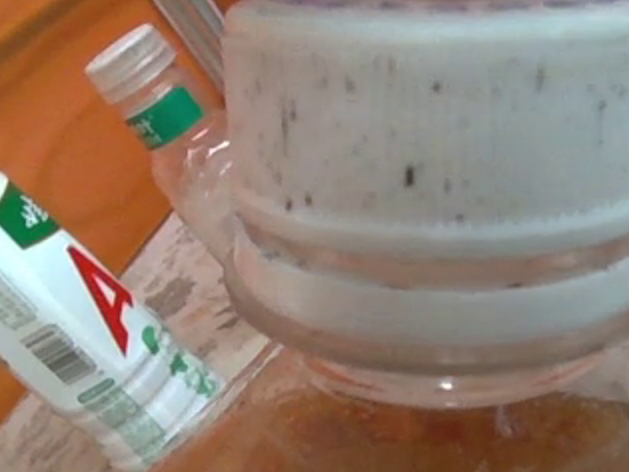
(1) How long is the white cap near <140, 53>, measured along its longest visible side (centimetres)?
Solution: close to 4.0 cm
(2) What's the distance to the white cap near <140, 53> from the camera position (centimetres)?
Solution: Roughly 36.2 cm.
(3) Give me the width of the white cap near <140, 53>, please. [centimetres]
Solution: Around 2.2 cm, I'd say.
